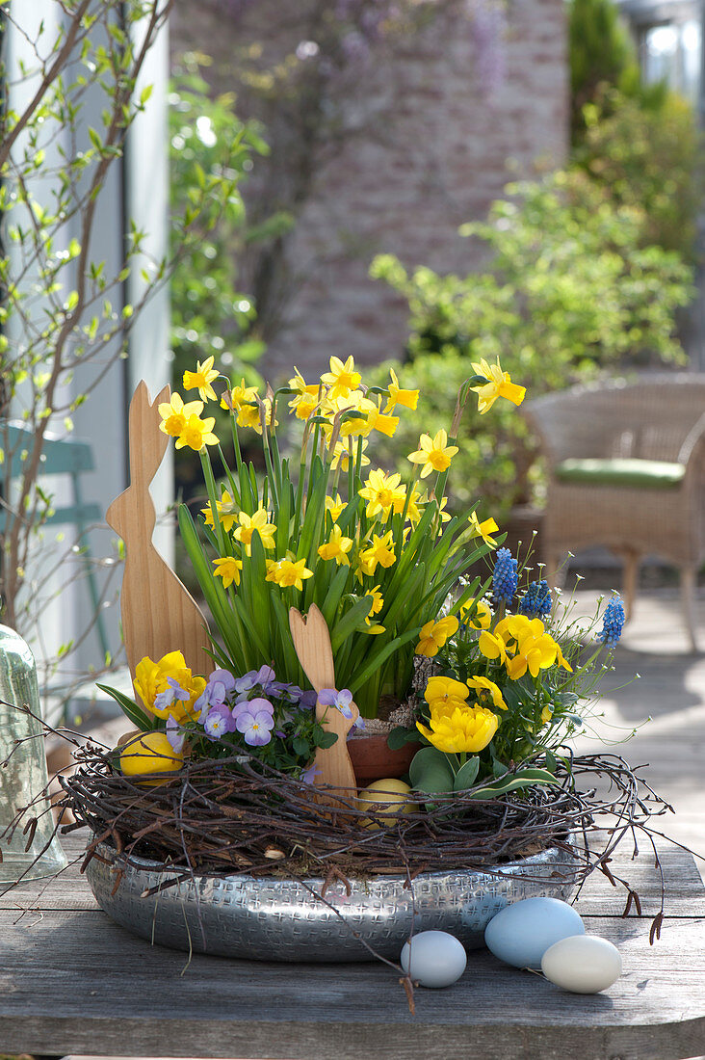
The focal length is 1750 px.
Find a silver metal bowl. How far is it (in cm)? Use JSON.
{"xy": [311, 917], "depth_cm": 137.1}
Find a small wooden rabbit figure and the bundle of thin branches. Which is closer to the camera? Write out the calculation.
Small wooden rabbit figure: at (144, 565), depth ≈ 153.7 cm
Bundle of thin branches: at (338, 825), depth ≈ 138.5 cm
Compare the depths: 138.5 < 153.7
Answer: bundle of thin branches
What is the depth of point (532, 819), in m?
1.43
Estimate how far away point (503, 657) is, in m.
1.48
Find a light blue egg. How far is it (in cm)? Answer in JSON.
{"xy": [530, 930], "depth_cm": 137.5}
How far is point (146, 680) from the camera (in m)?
1.49
